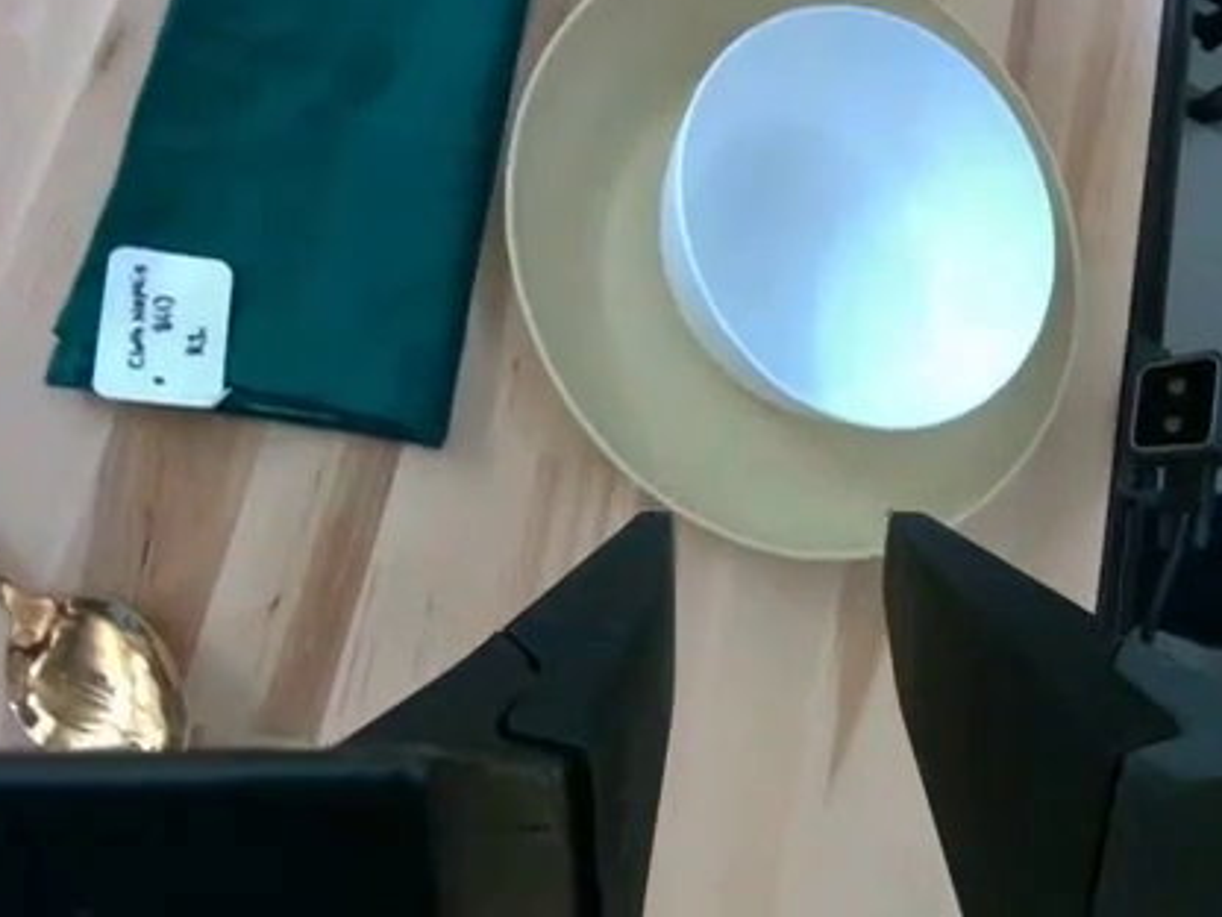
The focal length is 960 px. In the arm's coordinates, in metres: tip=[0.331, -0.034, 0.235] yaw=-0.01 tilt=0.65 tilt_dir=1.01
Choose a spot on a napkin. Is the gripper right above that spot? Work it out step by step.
Napkin: pixel (324, 107)
Where the gripper would land: (481, 575)
Gap right in the picture: about -0.065 m
Gap up in the picture: about 0.161 m
Picture right, in the arm's axes = (cos(yaw), sin(yaw)) = (cos(-0.01), sin(-0.01)) = (1.000, -0.010)
Picture up, in the arm's axes = (-sin(yaw), cos(yaw)) = (0.010, 1.000)
Move = gap right * picture right + gap up * picture up = -0.065 * (1.000, -0.010) + 0.161 * (0.010, 1.000) = (-0.063, 0.162) m
Goal = tip + move = (0.331, -0.034) + (-0.063, 0.162) = (0.268, 0.128) m
Distance to move = sqrt((-0.063)^2 + 0.162^2) = 0.174 m
Lined up (within 0.02 m)? 0.174 >= 0.02, so no
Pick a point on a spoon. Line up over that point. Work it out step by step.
Spoon: pixel (95, 692)
Where the gripper would land: (481, 575)
Gap right in the picture: about -0.114 m
Gap up in the picture: about -0.035 m
Picture right, in the arm's axes = (cos(yaw), sin(yaw)) = (cos(-0.01), sin(-0.01)) = (1.000, -0.010)
Picture up, in the arm's axes = (-sin(yaw), cos(yaw)) = (0.010, 1.000)
Move = gap right * picture right + gap up * picture up = -0.114 * (1.000, -0.010) + (-0.035) * (0.010, 1.000) = (-0.114, -0.034) m
Goal = tip + move = (0.331, -0.034) + (-0.114, -0.034) = (0.217, -0.068) m
Distance to move = sqrt((-0.114)^2 + (-0.034)^2) = 0.119 m
Lined up before the move (within 0.02 m)? 0.119 >= 0.02, so no
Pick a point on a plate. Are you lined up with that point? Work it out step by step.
Plate: pixel (794, 480)
Where the gripper would land: (481, 575)
Gap right in the picture: about 0.118 m
Gap up in the picture: about 0.036 m
Picture right, in the arm's axes = (cos(yaw), sin(yaw)) = (cos(-0.01), sin(-0.01)) = (1.000, -0.010)
Picture up, in the arm's axes = (-sin(yaw), cos(yaw)) = (0.010, 1.000)
Move = gap right * picture right + gap up * picture up = 0.118 * (1.000, -0.010) + 0.036 * (0.010, 1.000) = (0.118, 0.035) m
Goal = tip + move = (0.331, -0.034) + (0.118, 0.035) = (0.449, 0.001) m
Distance to move = sqrt(0.118^2 + 0.035^2) = 0.123 m
Lined up (within 0.02 m)? 0.123 >= 0.02, so no
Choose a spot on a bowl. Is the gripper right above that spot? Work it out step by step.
Bowl: pixel (859, 242)
Where the gripper would land: (481, 575)
Gap right in the picture: about 0.152 m
Gap up in the picture: about 0.141 m
Picture right, in the arm's axes = (cos(yaw), sin(yaw)) = (cos(-0.01), sin(-0.01)) = (1.000, -0.010)
Picture up, in the arm's axes = (-sin(yaw), cos(yaw)) = (0.010, 1.000)
Move = gap right * picture right + gap up * picture up = 0.152 * (1.000, -0.010) + 0.141 * (0.010, 1.000) = (0.153, 0.139) m
Goal = tip + move = (0.331, -0.034) + (0.153, 0.139) = (0.484, 0.105) m
Distance to move = sqrt(0.153^2 + 0.139^2) = 0.207 m
Lined up (within 0.02 m)? 0.207 >= 0.02, so no
